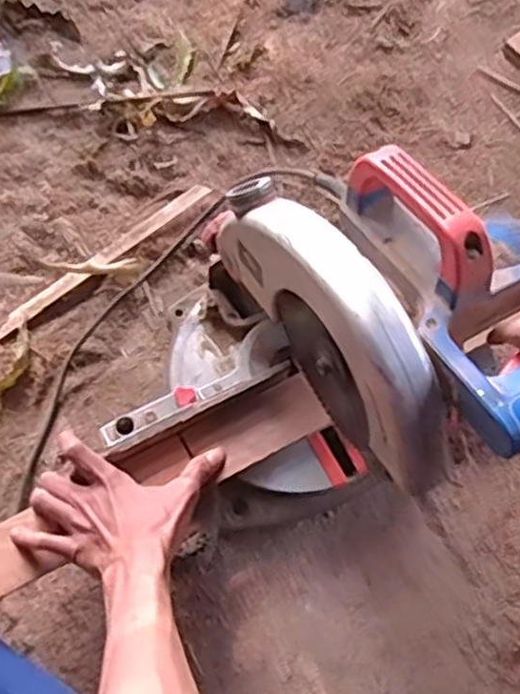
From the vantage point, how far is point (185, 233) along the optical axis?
79.8 cm

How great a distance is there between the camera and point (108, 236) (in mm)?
785

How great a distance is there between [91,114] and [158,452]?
0.404m

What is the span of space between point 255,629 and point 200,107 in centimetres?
55.1

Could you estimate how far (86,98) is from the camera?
835 millimetres

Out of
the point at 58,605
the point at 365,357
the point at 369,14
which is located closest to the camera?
the point at 365,357

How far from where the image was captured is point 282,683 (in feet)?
2.155

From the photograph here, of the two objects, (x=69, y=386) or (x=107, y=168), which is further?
(x=107, y=168)

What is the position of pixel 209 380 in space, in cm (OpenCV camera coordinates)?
(-4.8, 3.1, 70.2)

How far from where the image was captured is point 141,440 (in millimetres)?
643

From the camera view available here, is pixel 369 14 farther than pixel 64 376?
Yes

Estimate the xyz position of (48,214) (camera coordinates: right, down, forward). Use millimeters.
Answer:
(-224, -140, 788)

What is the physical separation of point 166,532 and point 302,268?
0.711 ft

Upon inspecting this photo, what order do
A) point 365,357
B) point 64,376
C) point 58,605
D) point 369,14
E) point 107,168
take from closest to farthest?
point 365,357, point 58,605, point 64,376, point 107,168, point 369,14

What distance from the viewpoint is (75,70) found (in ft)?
2.769

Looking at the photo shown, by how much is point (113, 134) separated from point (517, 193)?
0.451 m

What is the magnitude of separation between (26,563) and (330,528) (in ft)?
0.889

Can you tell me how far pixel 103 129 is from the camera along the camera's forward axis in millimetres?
829

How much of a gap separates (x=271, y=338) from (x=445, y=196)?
0.833 feet

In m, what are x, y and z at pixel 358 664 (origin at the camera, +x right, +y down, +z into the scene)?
(0.085, 0.275, 0.669)

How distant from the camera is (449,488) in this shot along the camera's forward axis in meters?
0.726

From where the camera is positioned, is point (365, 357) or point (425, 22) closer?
point (365, 357)

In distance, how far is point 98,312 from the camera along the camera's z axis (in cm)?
75.9
